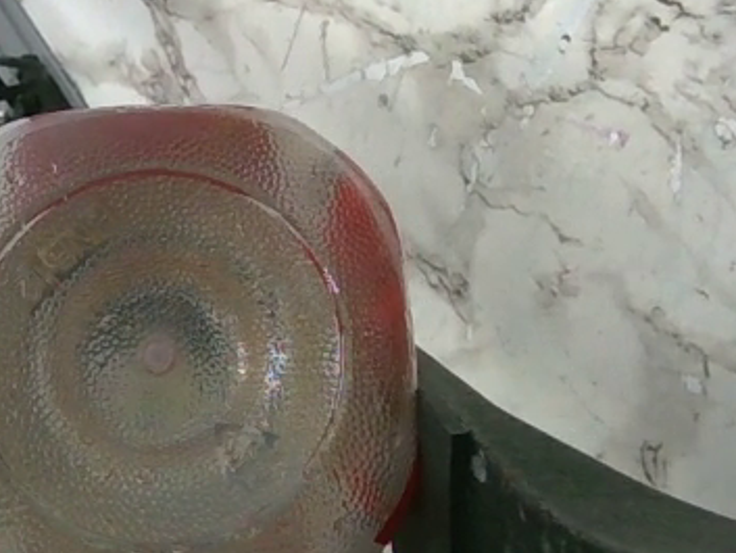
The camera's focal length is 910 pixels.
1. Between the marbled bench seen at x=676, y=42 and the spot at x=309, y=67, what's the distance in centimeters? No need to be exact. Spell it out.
seventeen centimetres
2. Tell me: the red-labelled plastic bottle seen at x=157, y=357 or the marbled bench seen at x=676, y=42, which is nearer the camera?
the red-labelled plastic bottle
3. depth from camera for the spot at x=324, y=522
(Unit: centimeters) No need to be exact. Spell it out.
eleven centimetres
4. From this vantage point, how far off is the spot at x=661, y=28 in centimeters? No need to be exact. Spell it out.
twenty-eight centimetres
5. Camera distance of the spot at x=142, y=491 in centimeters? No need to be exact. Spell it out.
eleven centimetres
